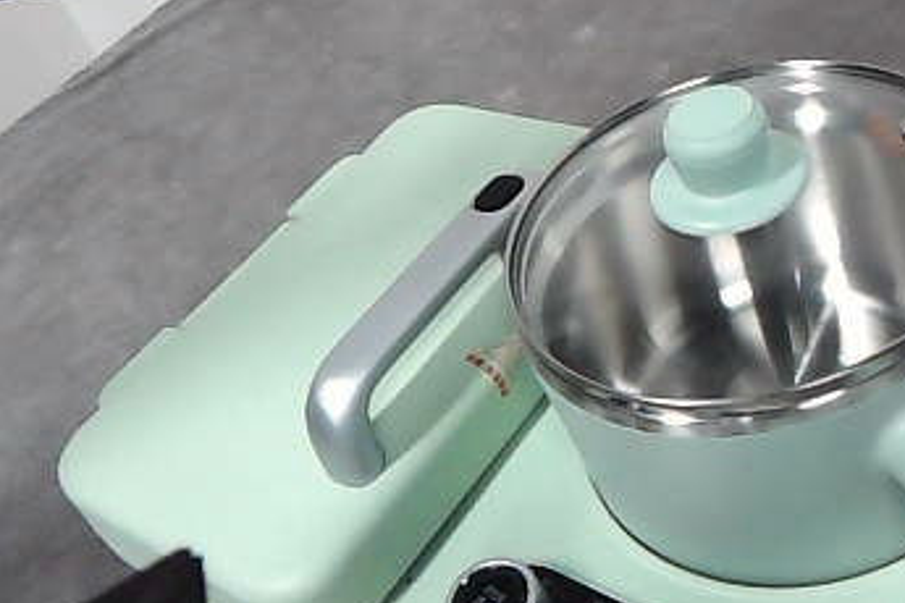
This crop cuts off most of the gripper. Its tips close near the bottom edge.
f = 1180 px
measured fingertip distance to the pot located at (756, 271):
0.239m
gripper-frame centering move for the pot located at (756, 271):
right 0.057m, down 0.047m
